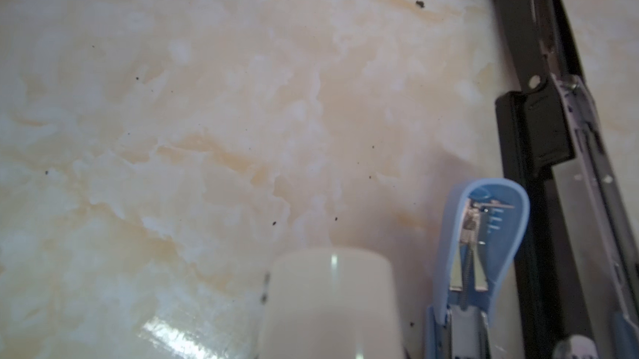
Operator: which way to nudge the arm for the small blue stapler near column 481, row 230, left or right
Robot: Right.
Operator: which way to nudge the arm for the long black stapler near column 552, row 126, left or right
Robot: Right.
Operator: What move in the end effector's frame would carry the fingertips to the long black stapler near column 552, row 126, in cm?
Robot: Right 11.1 centimetres, up 5.3 centimetres and forward 5.6 centimetres.
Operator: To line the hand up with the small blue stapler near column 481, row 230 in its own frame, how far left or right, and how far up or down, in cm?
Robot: Right 6.3 centimetres and up 2.3 centimetres.
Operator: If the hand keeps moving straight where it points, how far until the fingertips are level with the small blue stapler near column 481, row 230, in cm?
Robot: 1.9 centimetres.
